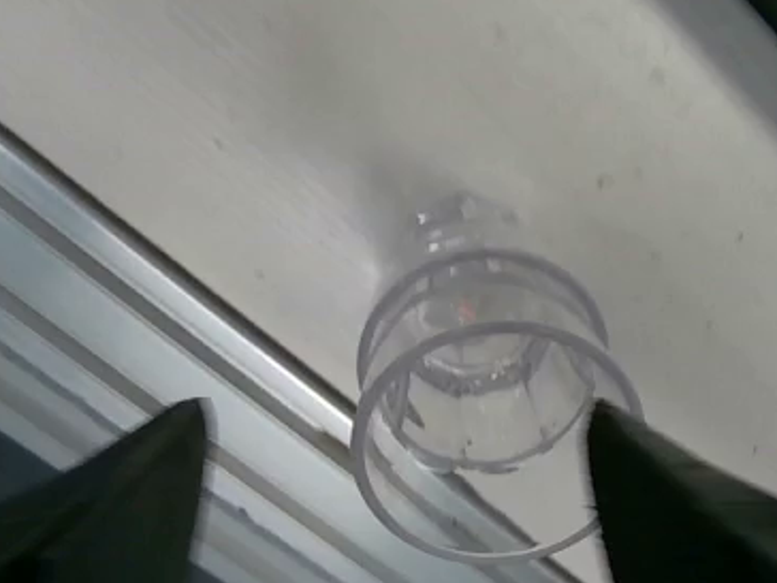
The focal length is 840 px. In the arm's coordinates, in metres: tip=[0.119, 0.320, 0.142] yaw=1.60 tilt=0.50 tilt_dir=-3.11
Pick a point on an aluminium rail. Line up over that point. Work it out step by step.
Aluminium rail: at (22, 193)
Where the gripper would land: (397, 199)
Offset right in the picture: about -0.117 m
Offset up in the picture: about 0.003 m
Picture right, in the arm's axes = (cos(yaw), sin(yaw)) = (cos(1.60), sin(1.60)) = (-0.029, 1.000)
Picture up, in the arm's axes = (-sin(yaw), cos(yaw)) = (-1.000, -0.029)
Move = offset right * picture right + offset up * picture up = -0.117 * (-0.029, 1.000) + 0.003 * (-1.000, -0.029) = (0.000, -0.117) m
New position = tip + move = (0.119, 0.320) + (0.000, -0.117) = (0.119, 0.203) m
Length of the move = sqrt(0.000^2 + (-0.117)^2) = 0.117 m
Already lined up (within 0.02 m)? 0.117 >= 0.02, so no
